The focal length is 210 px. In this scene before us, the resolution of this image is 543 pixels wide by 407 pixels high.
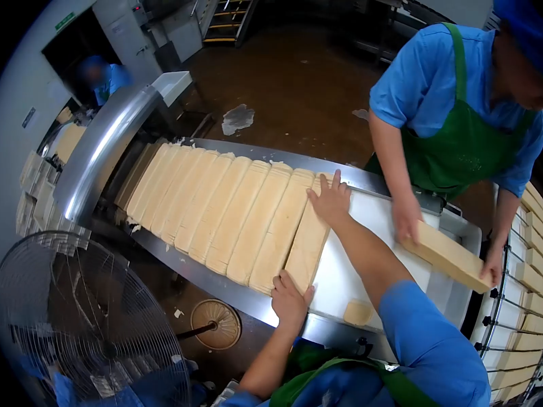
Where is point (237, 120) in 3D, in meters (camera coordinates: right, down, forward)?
(-0.376, -0.897, 2.123)

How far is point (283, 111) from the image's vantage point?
1.950 m

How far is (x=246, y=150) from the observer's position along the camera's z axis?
79.3cm

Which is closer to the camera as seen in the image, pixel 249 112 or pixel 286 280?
pixel 286 280

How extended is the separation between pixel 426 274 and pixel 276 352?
48.0 centimetres

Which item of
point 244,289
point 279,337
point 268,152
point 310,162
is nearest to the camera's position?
point 279,337

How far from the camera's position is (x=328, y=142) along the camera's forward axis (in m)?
1.800

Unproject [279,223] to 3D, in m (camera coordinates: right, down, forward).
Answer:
(0.023, 0.057, 0.589)

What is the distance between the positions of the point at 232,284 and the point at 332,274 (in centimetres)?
30.5

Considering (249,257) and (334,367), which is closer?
(334,367)

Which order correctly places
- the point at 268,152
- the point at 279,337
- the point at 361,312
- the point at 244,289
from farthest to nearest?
the point at 268,152 > the point at 244,289 > the point at 361,312 > the point at 279,337

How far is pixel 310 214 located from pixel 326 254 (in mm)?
134

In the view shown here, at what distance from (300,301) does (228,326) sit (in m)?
1.207

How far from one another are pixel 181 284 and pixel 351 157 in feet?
6.179

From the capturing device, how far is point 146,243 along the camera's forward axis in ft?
2.466

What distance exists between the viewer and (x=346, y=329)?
1.527 feet

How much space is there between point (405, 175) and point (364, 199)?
17.3cm

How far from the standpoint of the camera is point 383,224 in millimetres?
545

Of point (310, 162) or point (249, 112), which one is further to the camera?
point (249, 112)

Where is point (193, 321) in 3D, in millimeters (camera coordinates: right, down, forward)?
(-644, 934, 1395)

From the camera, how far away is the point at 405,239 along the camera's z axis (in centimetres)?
45.0

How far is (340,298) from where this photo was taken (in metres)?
0.529

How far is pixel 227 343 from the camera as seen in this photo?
1322 mm
